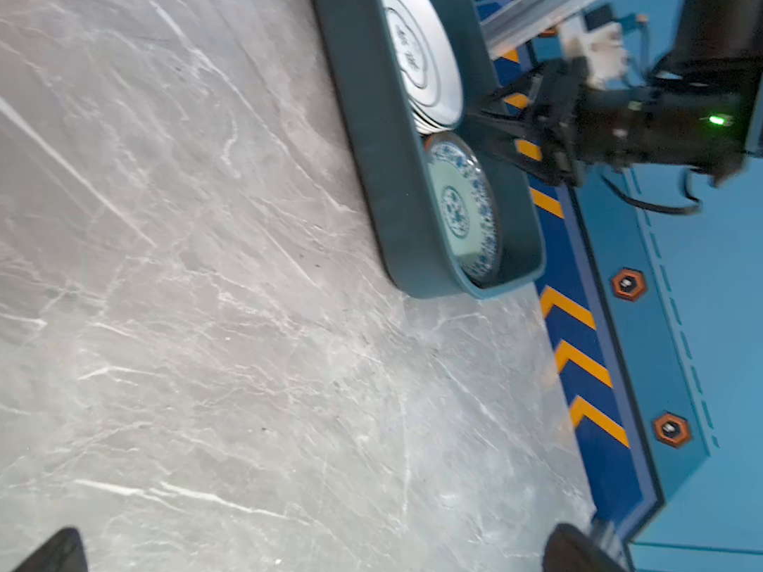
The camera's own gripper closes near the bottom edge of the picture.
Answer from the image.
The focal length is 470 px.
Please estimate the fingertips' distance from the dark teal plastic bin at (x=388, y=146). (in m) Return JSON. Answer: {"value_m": 0.333}
